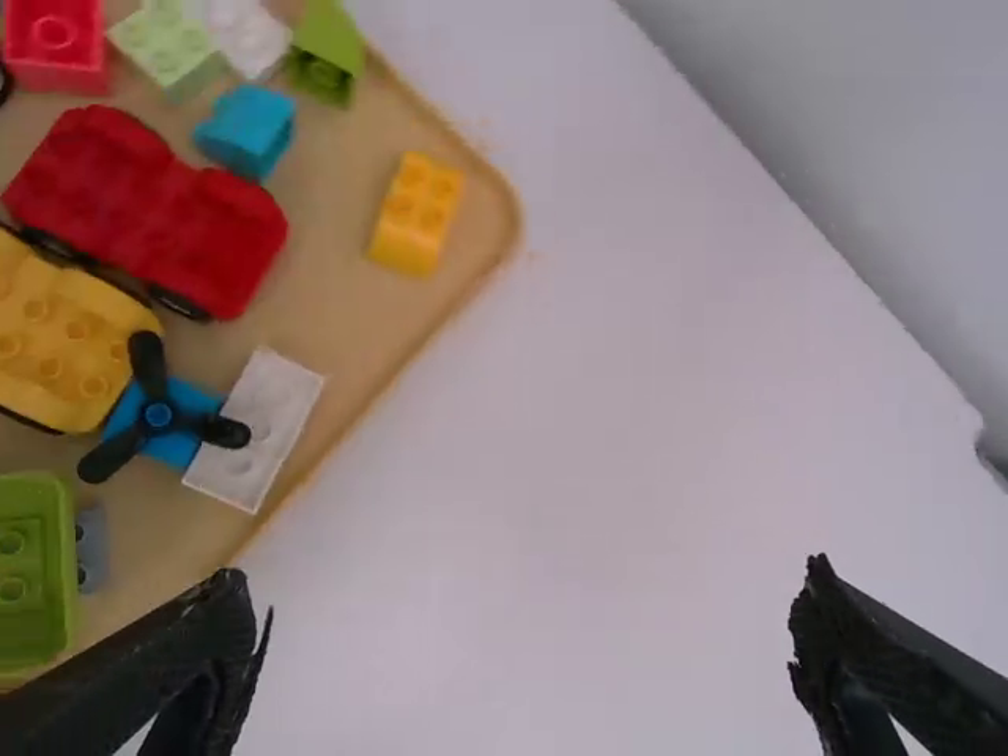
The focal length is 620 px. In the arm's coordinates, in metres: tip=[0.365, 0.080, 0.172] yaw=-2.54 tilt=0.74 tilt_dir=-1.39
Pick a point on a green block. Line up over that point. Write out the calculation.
Green block: pixel (27, 575)
Where the gripper would land: (364, 545)
Offset right in the image ≈ -0.119 m
Offset up in the image ≈ -0.007 m
Image right, in the arm's axes = (cos(yaw), sin(yaw)) = (cos(-2.54), sin(-2.54)) = (-0.824, -0.566)
Image up, in the arm's axes = (-sin(yaw), cos(yaw)) = (0.566, -0.824)
Move = offset right × image right + offset up × image up = -0.119 × (-0.824, -0.566) + (-0.007) × (0.566, -0.824) = (0.094, 0.073) m
Target = tip + move = (0.365, 0.080) + (0.094, 0.073) = (0.459, 0.153) m
Distance to move = √(0.094² + 0.073²) = 0.119 m
Lined up already (within 0.02 m)? 0.119 ≥ 0.02, so no
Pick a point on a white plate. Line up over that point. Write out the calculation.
White plate: pixel (265, 424)
Where the gripper would land: (364, 545)
Offset right in the image ≈ -0.046 m
Offset up in the image ≈ 0.051 m
Image right, in the arm's axes = (cos(yaw), sin(yaw)) = (cos(-2.54), sin(-2.54)) = (-0.824, -0.566)
Image up, in the arm's axes = (-sin(yaw), cos(yaw)) = (0.566, -0.824)
Move = offset right × image right + offset up × image up = -0.046 × (-0.824, -0.566) + 0.051 × (0.566, -0.824) = (0.067, -0.016) m
Target = tip + move = (0.365, 0.080) + (0.067, -0.016) = (0.432, 0.064) m
Distance to move = √(0.067² + (-0.016)²) = 0.069 m
Lined up already (within 0.02 m)? 0.069 ≥ 0.02, so no
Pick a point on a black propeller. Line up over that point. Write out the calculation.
Black propeller: pixel (158, 415)
Where the gripper would land: (364, 545)
Offset right in the image ≈ -0.084 m
Offset up in the image ≈ 0.052 m
Image right, in the arm's axes = (cos(yaw), sin(yaw)) = (cos(-2.54), sin(-2.54)) = (-0.824, -0.566)
Image up, in the arm's axes = (-sin(yaw), cos(yaw)) = (0.566, -0.824)
Move = offset right × image right + offset up × image up = -0.084 × (-0.824, -0.566) + 0.052 × (0.566, -0.824) = (0.099, 0.005) m
Target = tip + move = (0.365, 0.080) + (0.099, 0.005) = (0.464, 0.085) m
Distance to move = √(0.099² + 0.005²) = 0.099 m
Lined up already (within 0.02 m)? 0.099 ≥ 0.02, so no
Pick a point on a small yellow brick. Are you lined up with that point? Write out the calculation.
Small yellow brick: pixel (413, 216)
Where the gripper would land: (364, 545)
Offset right in the image ≈ 0.012 m
Offset up in the image ≈ 0.152 m
Image right, in the arm's axes = (cos(yaw), sin(yaw)) = (cos(-2.54), sin(-2.54)) = (-0.824, -0.566)
Image up, in the arm's axes = (-sin(yaw), cos(yaw)) = (0.566, -0.824)
Move = offset right × image right + offset up × image up = 0.012 × (-0.824, -0.566) + 0.152 × (0.566, -0.824) = (0.076, -0.132) m
Target = tip + move = (0.365, 0.080) + (0.076, -0.132) = (0.441, -0.052) m
Distance to move = √(0.076² + (-0.132)²) = 0.152 m
Lined up (within 0.02 m)? 0.152 ≥ 0.02, so no
